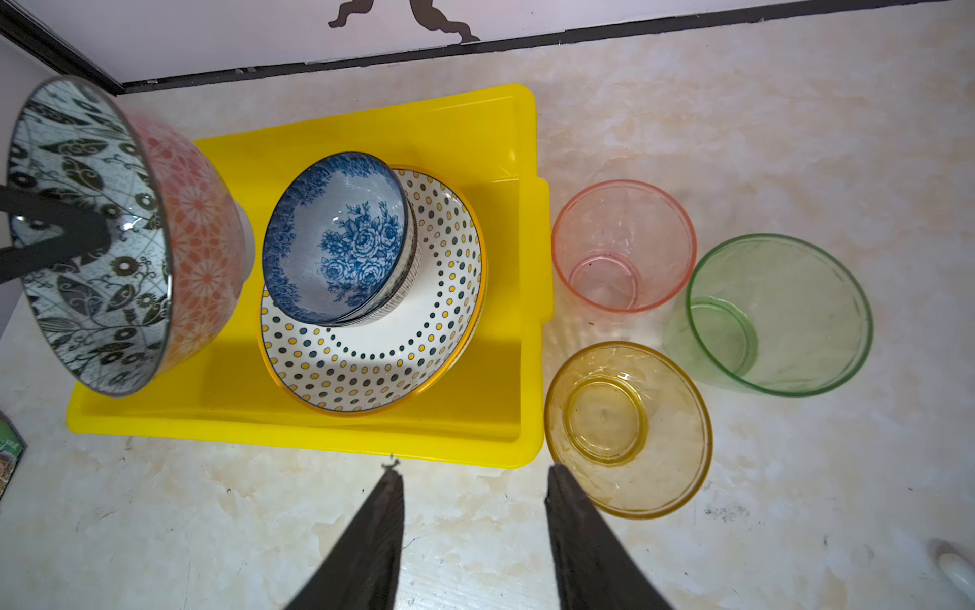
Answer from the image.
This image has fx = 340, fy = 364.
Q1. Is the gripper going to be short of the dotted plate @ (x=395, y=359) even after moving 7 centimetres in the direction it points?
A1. Yes

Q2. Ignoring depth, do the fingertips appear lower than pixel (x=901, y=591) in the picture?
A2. No

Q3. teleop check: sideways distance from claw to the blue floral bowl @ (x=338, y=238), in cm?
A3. 10.9 centimetres left

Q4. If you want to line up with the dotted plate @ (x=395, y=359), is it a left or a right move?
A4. Left

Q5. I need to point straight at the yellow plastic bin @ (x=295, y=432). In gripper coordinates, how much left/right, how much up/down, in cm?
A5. 11.1 centimetres left and 8.7 centimetres down

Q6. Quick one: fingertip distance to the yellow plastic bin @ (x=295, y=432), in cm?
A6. 17.0 centimetres

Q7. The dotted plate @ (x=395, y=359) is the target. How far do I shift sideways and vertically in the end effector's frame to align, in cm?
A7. 6.1 centimetres left and 8.7 centimetres down

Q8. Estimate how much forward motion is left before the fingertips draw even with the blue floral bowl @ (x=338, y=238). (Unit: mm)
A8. 214 millimetres

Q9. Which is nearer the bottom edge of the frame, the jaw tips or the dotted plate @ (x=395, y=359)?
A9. The jaw tips

